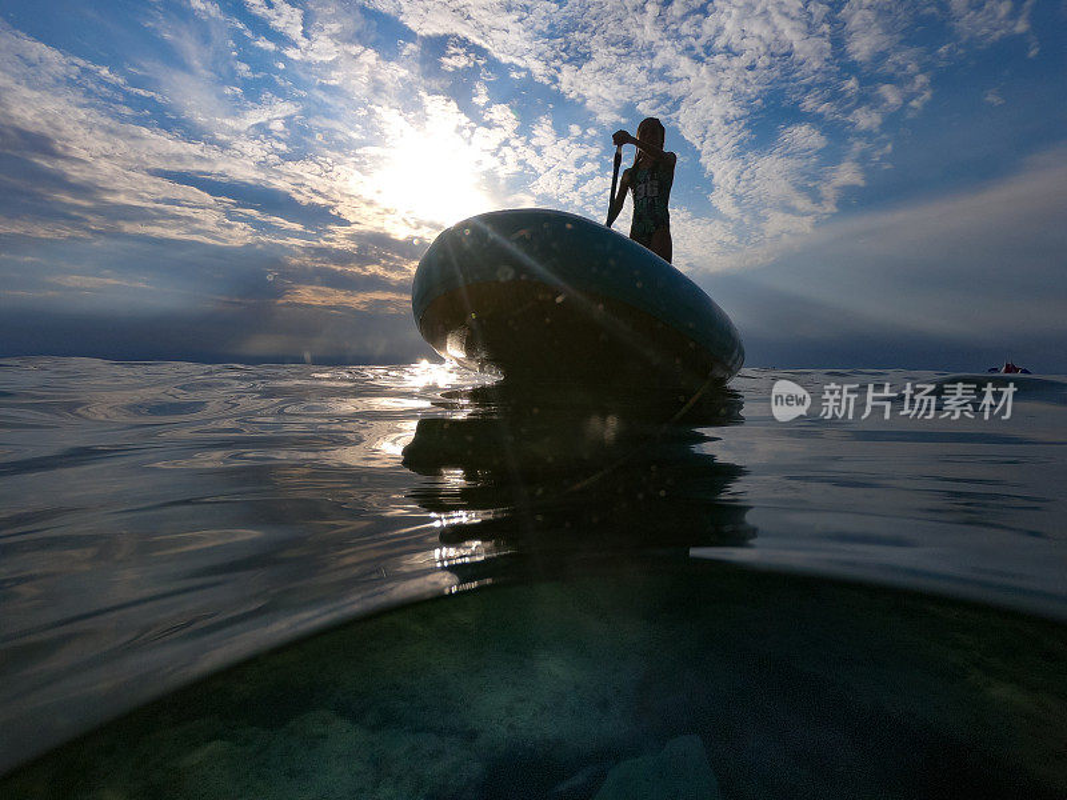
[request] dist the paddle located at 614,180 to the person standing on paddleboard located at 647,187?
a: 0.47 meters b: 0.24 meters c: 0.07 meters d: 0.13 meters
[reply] b
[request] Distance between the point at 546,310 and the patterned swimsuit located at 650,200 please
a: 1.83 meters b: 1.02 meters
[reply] a
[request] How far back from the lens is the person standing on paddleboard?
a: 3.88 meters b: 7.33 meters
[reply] a
